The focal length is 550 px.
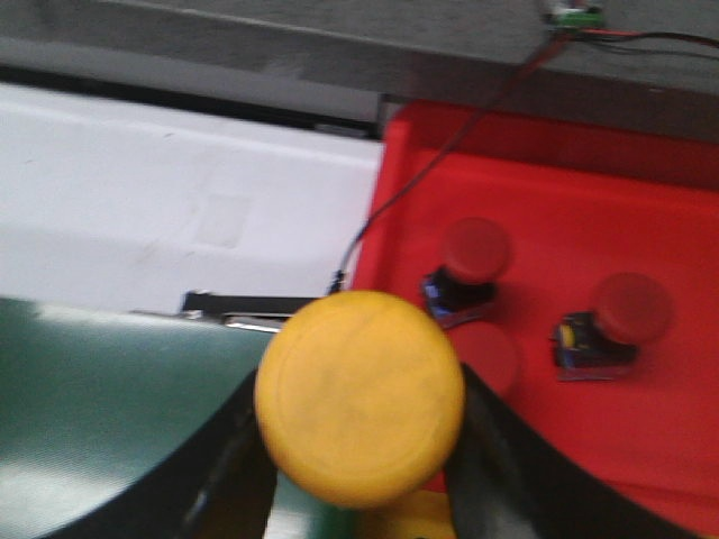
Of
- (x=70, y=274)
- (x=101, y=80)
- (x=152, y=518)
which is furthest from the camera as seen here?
(x=101, y=80)

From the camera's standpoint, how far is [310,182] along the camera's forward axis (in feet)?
1.31

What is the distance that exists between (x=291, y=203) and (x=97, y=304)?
0.14 meters

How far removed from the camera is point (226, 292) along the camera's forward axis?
0.35 metres

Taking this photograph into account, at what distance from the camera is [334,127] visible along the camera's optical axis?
0.42m

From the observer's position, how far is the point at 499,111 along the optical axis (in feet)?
1.22

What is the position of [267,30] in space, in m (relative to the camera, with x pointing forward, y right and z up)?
(0.338, -0.053, 0.137)

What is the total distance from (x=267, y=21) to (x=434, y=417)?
30.6cm

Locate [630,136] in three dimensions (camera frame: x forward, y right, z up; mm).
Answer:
(363, 179, 78)

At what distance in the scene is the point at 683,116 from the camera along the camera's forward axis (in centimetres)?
33.5

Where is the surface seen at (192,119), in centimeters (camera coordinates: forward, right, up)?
(42.5, -12.5, 10.5)

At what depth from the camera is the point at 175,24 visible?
1.135 ft

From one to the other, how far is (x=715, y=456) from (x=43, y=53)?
1.681 ft

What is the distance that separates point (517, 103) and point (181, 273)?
23.9 centimetres

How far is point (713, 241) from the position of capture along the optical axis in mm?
376

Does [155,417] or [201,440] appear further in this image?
[155,417]

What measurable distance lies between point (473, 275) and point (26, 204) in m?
0.31

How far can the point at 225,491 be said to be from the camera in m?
0.07

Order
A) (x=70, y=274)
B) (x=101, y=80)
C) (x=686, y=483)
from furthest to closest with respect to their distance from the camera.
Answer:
(x=101, y=80) > (x=70, y=274) > (x=686, y=483)

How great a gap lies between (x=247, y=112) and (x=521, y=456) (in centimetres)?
39.0

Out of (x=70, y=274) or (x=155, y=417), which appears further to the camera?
(x=70, y=274)

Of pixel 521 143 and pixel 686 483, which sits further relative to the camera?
pixel 521 143

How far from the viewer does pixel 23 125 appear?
1.377 feet
